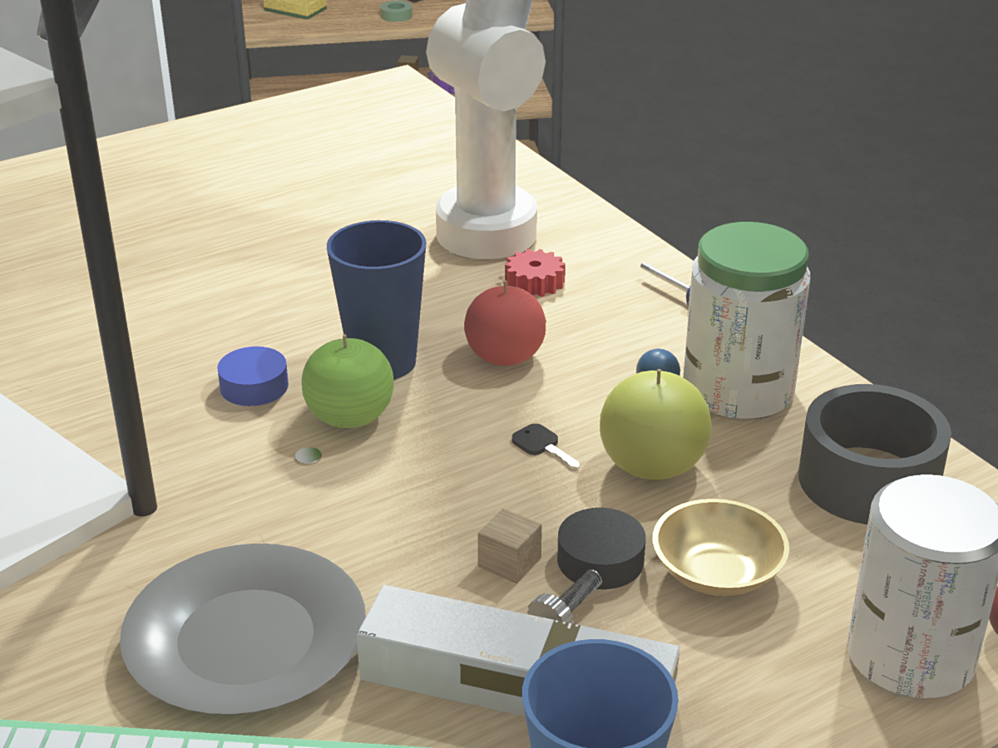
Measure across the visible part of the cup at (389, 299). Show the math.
Actual span ≈ 6.2 cm
Edge pixels: (335, 295), (421, 302)
Apparent span = √((421 − 335)² + (302 − 295)²) = 86 px
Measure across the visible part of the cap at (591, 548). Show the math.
Actual span ≈ 5.4 cm
Edge pixels: (557, 548), (644, 548)
Apparent span = 644 − 557 = 87 px
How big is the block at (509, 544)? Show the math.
Actual span ≈ 4.0 cm
Edge pixels: (496, 575), (521, 516)
Apparent span = √((521 − 496)² + (575 − 516)²) = 64 px
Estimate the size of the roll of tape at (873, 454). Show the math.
Actual span ≈ 9.1 cm
Edge pixels: (803, 443), (944, 466)
Apparent span = √((944 − 803)² + (466 − 443)²) = 143 px
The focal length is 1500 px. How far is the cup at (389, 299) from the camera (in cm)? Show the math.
Distance = focal length × actual span / apparent span = 1500 × 6.2 / 86 = 108.1 cm
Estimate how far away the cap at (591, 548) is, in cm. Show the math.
Distance = focal length × actual span / apparent span = 1500 × 5.4 / 87 = 93.1 cm
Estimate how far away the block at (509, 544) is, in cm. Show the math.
Distance = focal length × actual span / apparent span = 1500 × 4.0 / 64 = 93.8 cm
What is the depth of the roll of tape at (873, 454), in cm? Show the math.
Distance = focal length × actual span / apparent span = 1500 × 9.1 / 143 = 95.5 cm
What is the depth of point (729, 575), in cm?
93.5
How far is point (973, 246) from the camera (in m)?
2.78
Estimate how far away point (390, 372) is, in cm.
105.7
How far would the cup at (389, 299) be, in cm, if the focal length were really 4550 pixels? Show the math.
Distance = focal length × actual span / apparent span = 4550 × 6.2 / 86 = 328.0 cm
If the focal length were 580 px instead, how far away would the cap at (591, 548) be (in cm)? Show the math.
Distance = focal length × actual span / apparent span = 580 × 5.4 / 87 = 36.0 cm
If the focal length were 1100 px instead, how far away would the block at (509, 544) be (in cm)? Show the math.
Distance = focal length × actual span / apparent span = 1100 × 4.0 / 64 = 68.8 cm
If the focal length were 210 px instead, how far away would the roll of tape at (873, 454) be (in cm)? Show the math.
Distance = focal length × actual span / apparent span = 210 × 9.1 / 143 = 13.4 cm
